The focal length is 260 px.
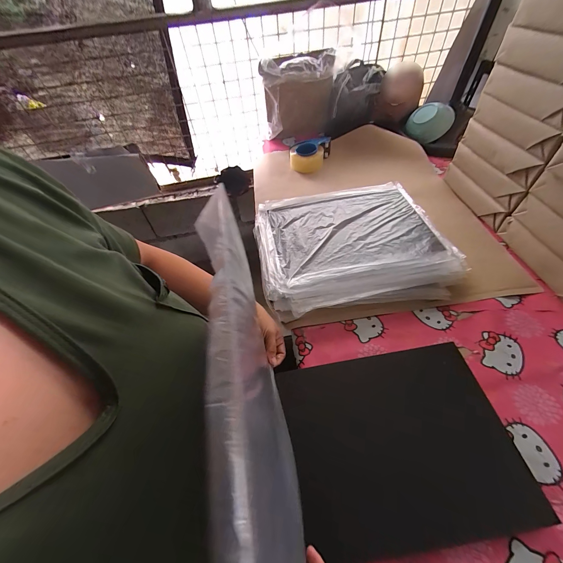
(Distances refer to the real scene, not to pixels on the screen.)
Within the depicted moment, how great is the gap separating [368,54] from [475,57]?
1.269 feet

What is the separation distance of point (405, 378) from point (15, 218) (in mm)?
539

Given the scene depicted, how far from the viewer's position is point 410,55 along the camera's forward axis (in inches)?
39.87

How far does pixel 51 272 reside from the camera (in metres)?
0.18

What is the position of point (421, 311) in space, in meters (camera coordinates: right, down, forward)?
(0.302, 0.066, 0.553)

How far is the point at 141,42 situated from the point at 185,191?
0.53m

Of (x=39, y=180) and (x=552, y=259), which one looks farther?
(x=552, y=259)

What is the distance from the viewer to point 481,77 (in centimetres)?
100.1

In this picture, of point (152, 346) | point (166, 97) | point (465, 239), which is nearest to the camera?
point (152, 346)

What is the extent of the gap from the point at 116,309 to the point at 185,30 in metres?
1.06

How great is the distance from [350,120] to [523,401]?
1051 millimetres

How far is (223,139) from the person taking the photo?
1092mm

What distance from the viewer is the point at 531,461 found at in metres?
0.39

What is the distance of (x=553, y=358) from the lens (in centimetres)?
47.1

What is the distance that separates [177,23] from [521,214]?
1.15 metres

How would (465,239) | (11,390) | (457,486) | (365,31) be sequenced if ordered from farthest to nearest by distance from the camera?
(365,31)
(465,239)
(457,486)
(11,390)

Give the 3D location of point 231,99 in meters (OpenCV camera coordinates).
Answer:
(-0.194, -0.712, 0.997)

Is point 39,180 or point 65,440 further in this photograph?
point 39,180

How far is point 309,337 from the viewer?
535 millimetres

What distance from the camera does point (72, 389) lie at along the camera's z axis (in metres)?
0.17

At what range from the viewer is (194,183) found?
122.8 centimetres

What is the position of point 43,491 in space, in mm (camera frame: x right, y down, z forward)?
(-118, 104, 126)

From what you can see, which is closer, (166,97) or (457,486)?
(457,486)
